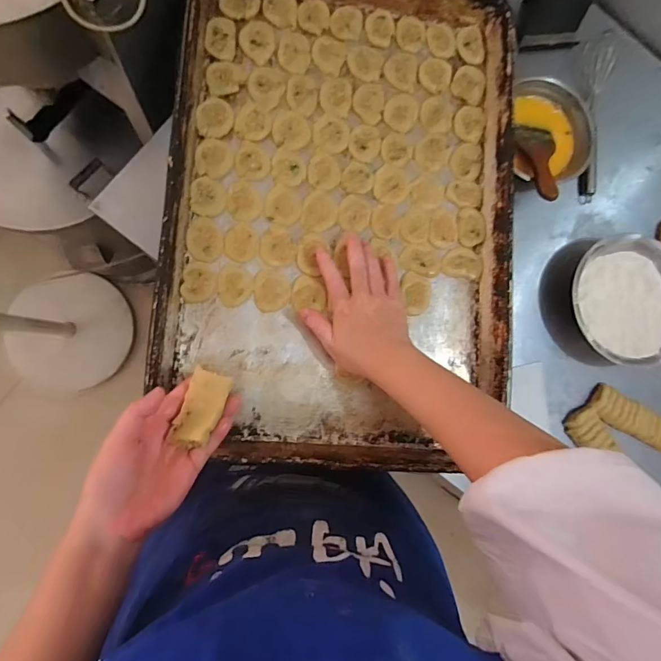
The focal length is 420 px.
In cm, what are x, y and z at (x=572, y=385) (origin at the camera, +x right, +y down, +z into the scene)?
(36.8, 8.3, 66.2)

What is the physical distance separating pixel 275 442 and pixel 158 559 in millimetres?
165

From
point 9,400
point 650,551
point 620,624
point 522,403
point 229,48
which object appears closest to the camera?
point 620,624

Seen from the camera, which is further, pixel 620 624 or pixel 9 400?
pixel 9 400

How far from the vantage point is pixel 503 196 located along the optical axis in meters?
0.527

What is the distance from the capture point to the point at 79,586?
320mm

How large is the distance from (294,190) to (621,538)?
449 mm

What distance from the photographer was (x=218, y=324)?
0.490m

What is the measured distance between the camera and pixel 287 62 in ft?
1.741

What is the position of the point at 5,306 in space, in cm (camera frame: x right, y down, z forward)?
(-94.3, -7.1, 118.8)

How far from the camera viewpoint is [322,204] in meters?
0.523

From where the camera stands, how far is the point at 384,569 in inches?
14.33

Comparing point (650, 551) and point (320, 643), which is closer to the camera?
point (320, 643)

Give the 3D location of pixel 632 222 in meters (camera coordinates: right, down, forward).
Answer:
(0.493, -0.177, 0.710)

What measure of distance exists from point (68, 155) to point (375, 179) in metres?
0.679

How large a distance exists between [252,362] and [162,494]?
6.88 inches

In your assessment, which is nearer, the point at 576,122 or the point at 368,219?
the point at 368,219

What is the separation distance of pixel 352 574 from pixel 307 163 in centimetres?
44.4

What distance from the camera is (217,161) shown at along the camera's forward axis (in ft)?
1.650

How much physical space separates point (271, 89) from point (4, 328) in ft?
3.525

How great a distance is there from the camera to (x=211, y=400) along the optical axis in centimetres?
38.5

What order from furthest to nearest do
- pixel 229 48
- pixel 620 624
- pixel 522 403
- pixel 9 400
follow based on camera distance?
pixel 9 400 → pixel 522 403 → pixel 229 48 → pixel 620 624

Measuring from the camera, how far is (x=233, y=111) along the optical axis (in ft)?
1.667
